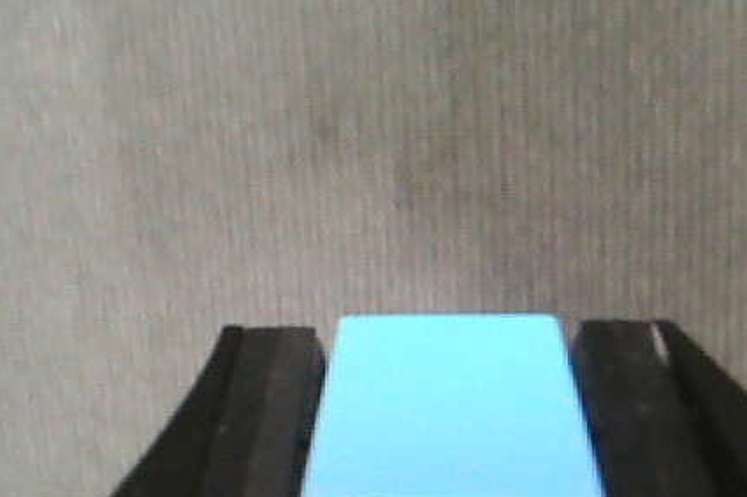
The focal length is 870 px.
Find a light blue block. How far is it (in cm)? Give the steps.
Pixel: (454, 482)
Edge pixels: (308, 459), (593, 459)
Apparent size = 593 - 308 = 285 px
True size ~ 2.6 cm
Distance = focal length * true size / apparent size = 870 * 2.6 / 285 = 7.9 cm
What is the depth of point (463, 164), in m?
0.163
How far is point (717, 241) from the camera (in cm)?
16.1
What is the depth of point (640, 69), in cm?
15.7
